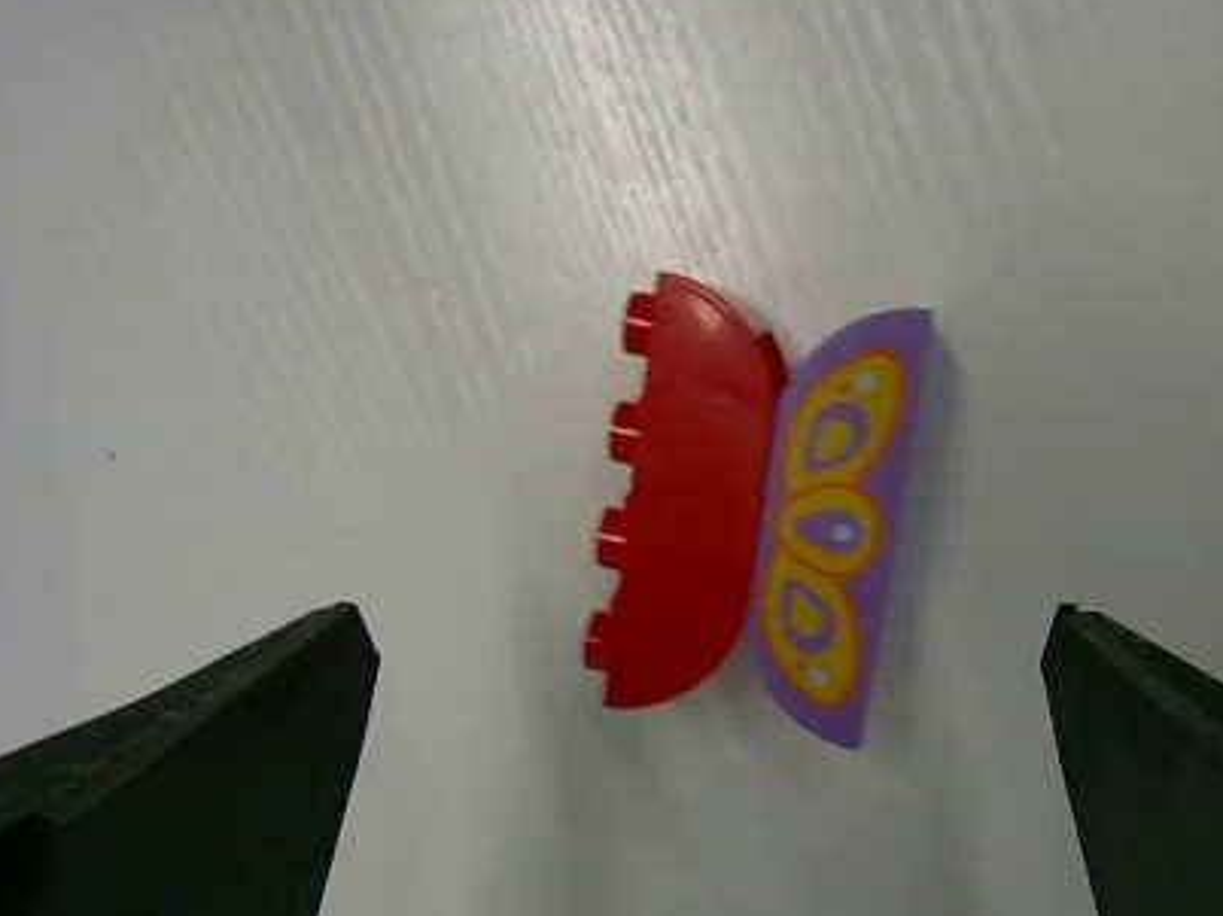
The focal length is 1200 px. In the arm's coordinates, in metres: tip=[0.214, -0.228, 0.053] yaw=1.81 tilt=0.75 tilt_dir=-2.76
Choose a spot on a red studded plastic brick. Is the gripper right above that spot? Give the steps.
Red studded plastic brick: pixel (698, 433)
Where the gripper would land: (733, 605)
Offset right in the image ≈ -0.005 m
Offset up in the image ≈ 0.025 m
Image right, in the arm's axes = (cos(yaw), sin(yaw)) = (cos(1.81), sin(1.81)) = (-0.237, 0.972)
Image up, in the arm's axes = (-sin(yaw), cos(yaw)) = (-0.972, -0.237)
Move = offset right * image right + offset up * image up = -0.005 * (-0.237, 0.972) + 0.025 * (-0.972, -0.237) = (-0.023, -0.011) m
Goal = tip + move = (0.214, -0.228) + (-0.023, -0.011) = (0.191, -0.239) m
Distance to move = sqrt((-0.023)^2 + (-0.011)^2) = 0.025 m
Lined up (within 0.02 m)? 0.025 >= 0.02, so no
